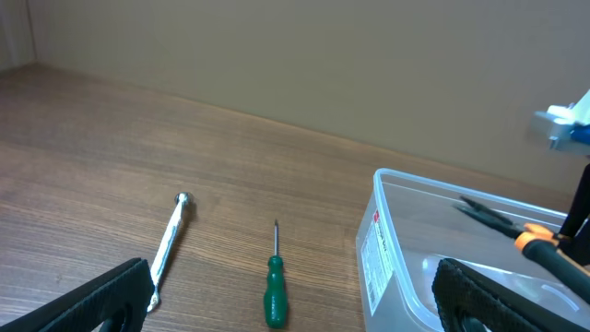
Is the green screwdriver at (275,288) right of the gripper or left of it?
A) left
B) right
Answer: A
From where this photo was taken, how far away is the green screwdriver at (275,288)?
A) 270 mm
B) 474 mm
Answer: A
